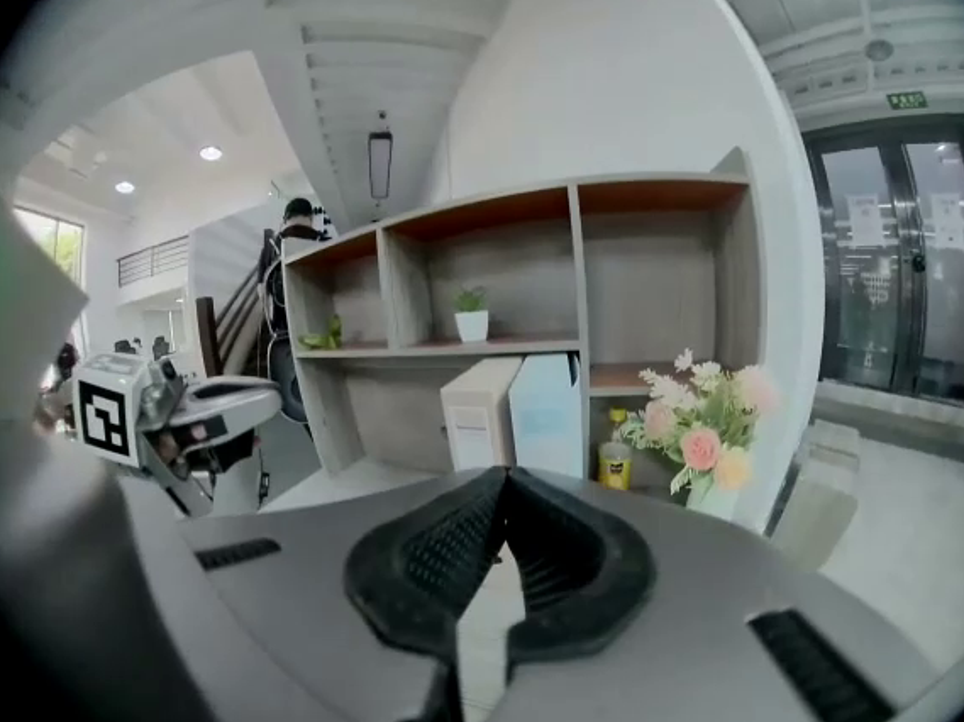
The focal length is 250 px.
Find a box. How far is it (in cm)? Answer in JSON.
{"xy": [548, 404], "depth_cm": 22.5}
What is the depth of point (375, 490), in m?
0.523
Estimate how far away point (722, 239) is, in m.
0.330
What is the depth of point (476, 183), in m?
1.331
